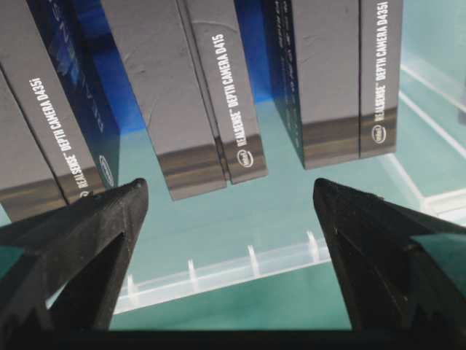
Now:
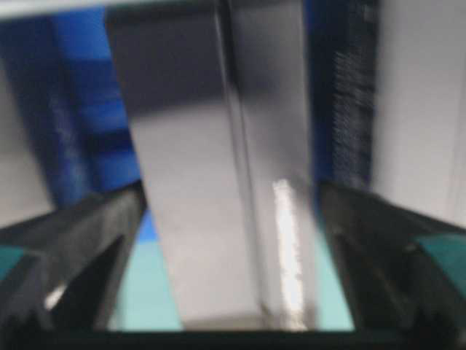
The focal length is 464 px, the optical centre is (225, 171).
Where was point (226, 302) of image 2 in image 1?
[187, 136]
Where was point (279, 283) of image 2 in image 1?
[226, 117]
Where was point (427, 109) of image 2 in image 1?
out of view
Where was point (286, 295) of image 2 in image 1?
[232, 128]
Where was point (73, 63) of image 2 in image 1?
out of view
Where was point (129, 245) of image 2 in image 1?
on the gripper
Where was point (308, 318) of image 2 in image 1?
[253, 147]
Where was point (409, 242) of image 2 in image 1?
on the gripper
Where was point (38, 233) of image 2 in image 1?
on the gripper
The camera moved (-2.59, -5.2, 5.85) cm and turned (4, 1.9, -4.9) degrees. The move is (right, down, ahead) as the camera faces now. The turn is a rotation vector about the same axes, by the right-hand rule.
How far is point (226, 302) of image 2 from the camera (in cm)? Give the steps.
In image 1: (187, 136)
Lens distortion: small
Corrected for the turn = (187, 136) rotated by (-4, -1.9, 4.9) degrees = (173, 165)
Shift in y = 165 − 302 = -137 px
Pixels from centre = 165 − 171 = -6 px
Depth = (focal length × move down − pixels from centre × move ahead) / shift = (464 × (-5.2) − (-6) × 5.85) / (-137) = (-2412.8 − (-35.1)) / (-137) = -2377.7 / (-137) = 17.4 cm
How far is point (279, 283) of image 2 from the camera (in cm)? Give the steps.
In image 1: (226, 117)
Lens distortion: small
Corrected for the turn = (226, 117) rotated by (-4, -1.9, 4.9) degrees = (214, 149)
Shift in y = 149 − 283 = -134 px
Pixels from centre = 149 − 171 = -22 px
Depth = (focal length × move down − pixels from centre × move ahead) / shift = (464 × (-5.2) − (-22) × 5.85) / (-134) = (-2412.8 − (-128.7)) / (-134) = -2284.1 / (-134) = 17.0 cm
